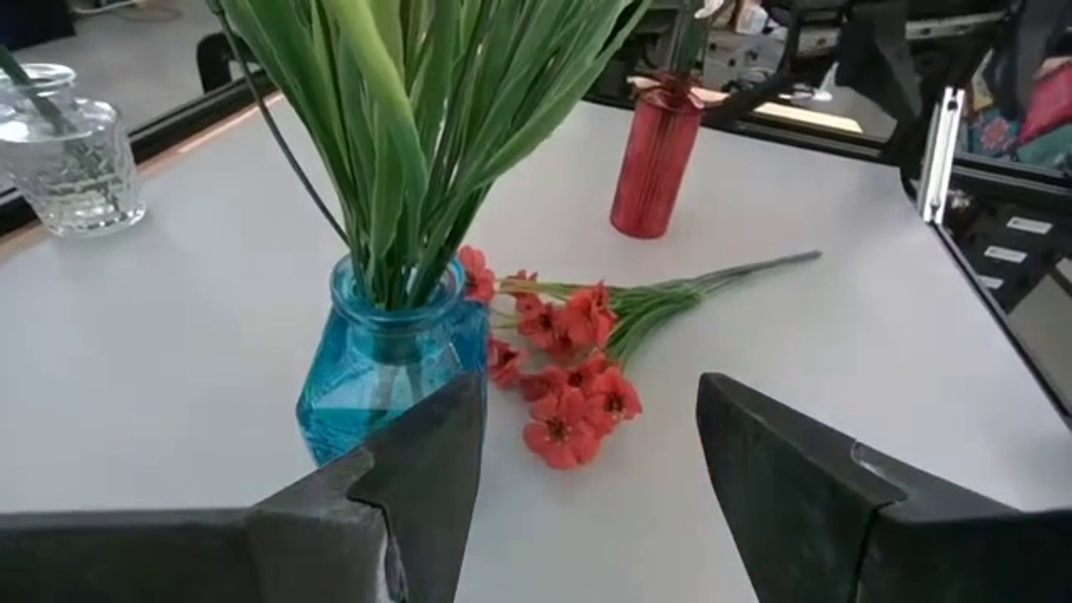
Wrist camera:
0.8 in: is the red vase wider than that? -> Yes.
Okay, and how long is the red vase in inches? Just the number. -> 4.5
